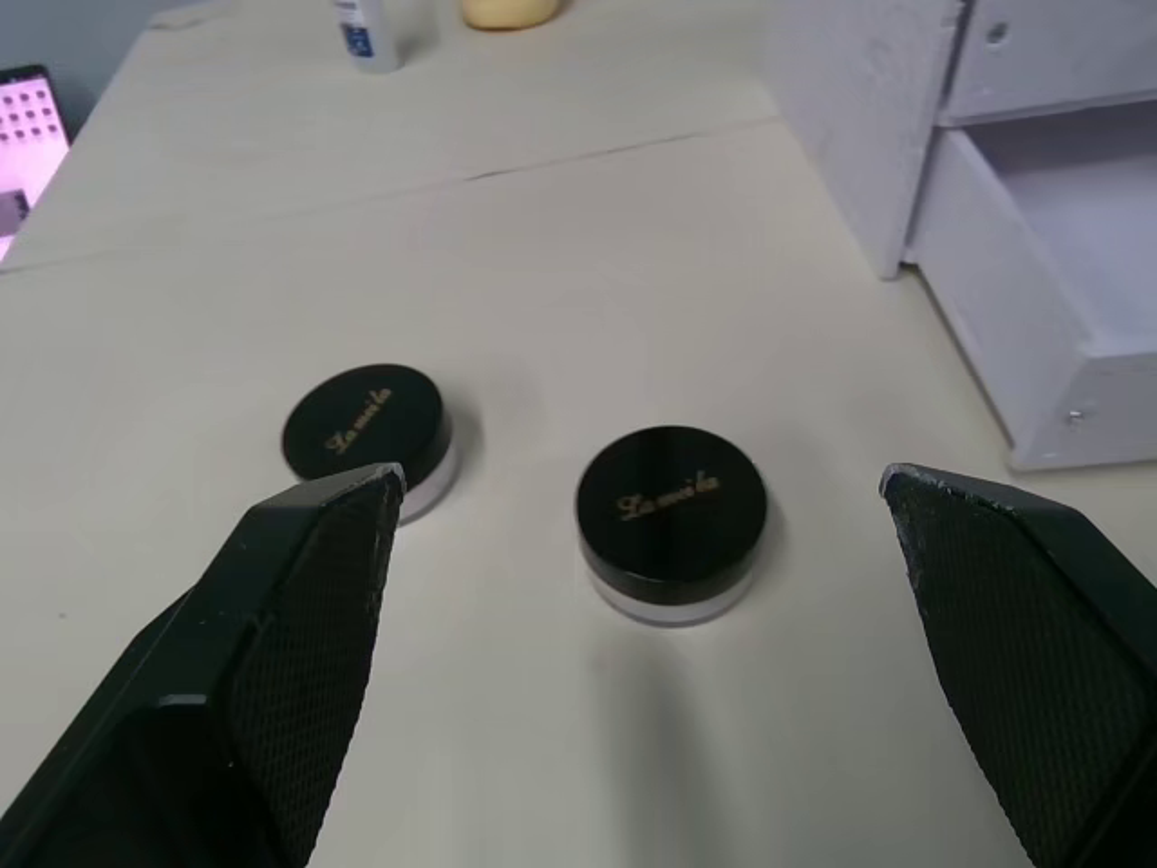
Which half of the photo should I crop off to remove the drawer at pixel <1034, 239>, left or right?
right
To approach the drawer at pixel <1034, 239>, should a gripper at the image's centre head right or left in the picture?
right
